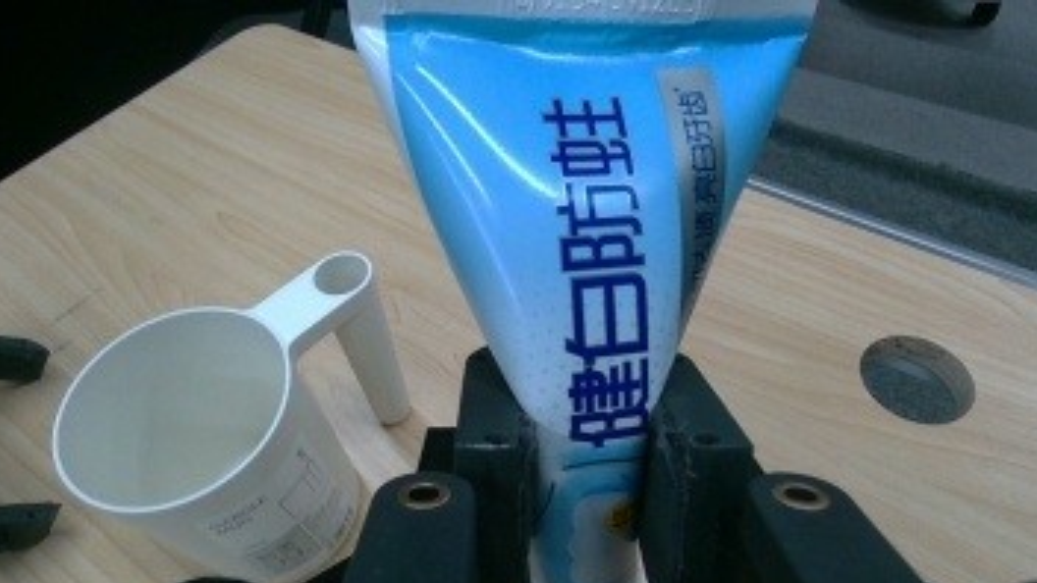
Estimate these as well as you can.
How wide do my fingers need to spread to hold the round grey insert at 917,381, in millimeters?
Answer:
Approximately 50 millimeters.
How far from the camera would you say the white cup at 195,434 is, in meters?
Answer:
That's 0.254 meters.
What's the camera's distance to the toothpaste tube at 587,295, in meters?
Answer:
It's roughly 0.079 meters from the lens.
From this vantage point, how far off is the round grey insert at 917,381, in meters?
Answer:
0.301 meters or so.
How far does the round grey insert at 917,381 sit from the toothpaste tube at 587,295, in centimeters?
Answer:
I'd say 28.8 centimeters.
